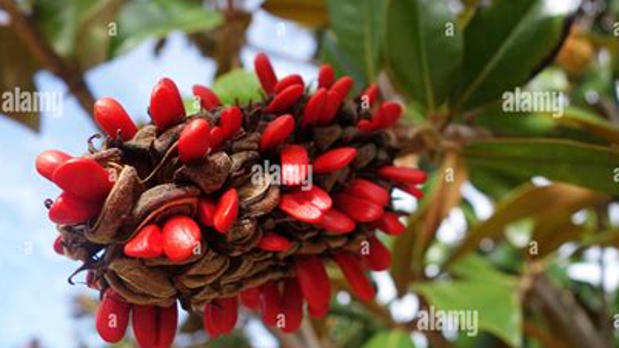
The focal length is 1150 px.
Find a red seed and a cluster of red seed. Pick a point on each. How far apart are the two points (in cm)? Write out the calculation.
Red seed: pixel (83, 179), depth: about 28.1 cm
Cluster of red seed: pixel (225, 205), depth: about 29.0 cm
Offset across the image: about 3.5 cm
Depth offset = 29.0 - 28.1 = 0.9 cm
Total distance = sqrt(offset across the image^2 + depth offset^2) = sqrt(3.5^2 + 0.9^2) = 3.6 cm
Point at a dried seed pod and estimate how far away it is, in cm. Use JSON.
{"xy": [234, 204], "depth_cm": 29.0}
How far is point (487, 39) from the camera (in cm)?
38.3
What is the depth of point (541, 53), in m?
0.377
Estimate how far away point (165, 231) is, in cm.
28.6
